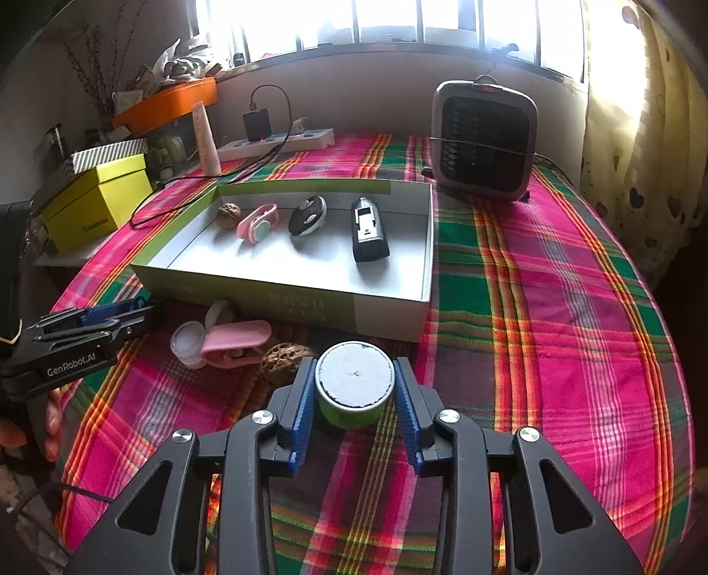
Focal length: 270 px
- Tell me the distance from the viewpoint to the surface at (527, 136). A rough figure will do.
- approx. 0.20 meters
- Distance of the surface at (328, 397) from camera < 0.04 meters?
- no
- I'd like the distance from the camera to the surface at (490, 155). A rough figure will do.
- approx. 0.23 meters
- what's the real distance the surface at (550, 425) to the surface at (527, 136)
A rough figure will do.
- approx. 0.26 meters
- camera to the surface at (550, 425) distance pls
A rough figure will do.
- approx. 0.11 meters
